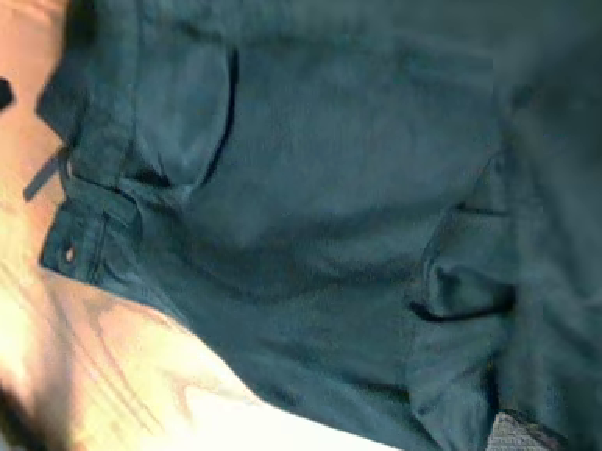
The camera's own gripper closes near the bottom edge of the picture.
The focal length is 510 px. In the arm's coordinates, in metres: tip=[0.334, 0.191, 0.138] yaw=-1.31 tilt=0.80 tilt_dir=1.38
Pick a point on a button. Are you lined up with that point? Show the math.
Button: at (67, 253)
Spot straight below the gripper: (462, 335)
Error right in the image ≈ -0.256 m
Error up in the image ≈ 0.014 m
Image right, in the arm's axes = (cos(yaw), sin(yaw)) = (cos(-1.31), sin(-1.31)) = (0.258, -0.966)
Image up, in the arm's axes = (-sin(yaw), cos(yaw)) = (0.966, 0.258)
Move = error right × image right + error up × image up = -0.256 × (0.258, -0.966) + 0.014 × (0.966, 0.258) = (-0.053, 0.251) m
Target = tip + move = (0.334, 0.191) + (-0.053, 0.251) = (0.281, 0.442) m
Length of the move = √((-0.053)² + 0.251²) = 0.257 m
Lined up (within 0.02 m)? 0.257 ≥ 0.02, so no
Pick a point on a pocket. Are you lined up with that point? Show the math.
Pocket: at (158, 125)
Spot straight below the gripper: (462, 335)
Error right in the image ≈ -0.191 m
Error up in the image ≈ 0.094 m
Image right, in the arm's axes = (cos(yaw), sin(yaw)) = (cos(-1.31), sin(-1.31)) = (0.258, -0.966)
Image up, in the arm's axes = (-sin(yaw), cos(yaw)) = (0.966, 0.258)
Move = error right × image right + error up × image up = -0.191 × (0.258, -0.966) + 0.094 × (0.966, 0.258) = (0.042, 0.209) m
Target = tip + move = (0.334, 0.191) + (0.042, 0.209) = (0.376, 0.400) m
Length of the move = √(0.042² + 0.209²) = 0.213 m
Lined up (within 0.02 m)? 0.213 ≥ 0.02, so no
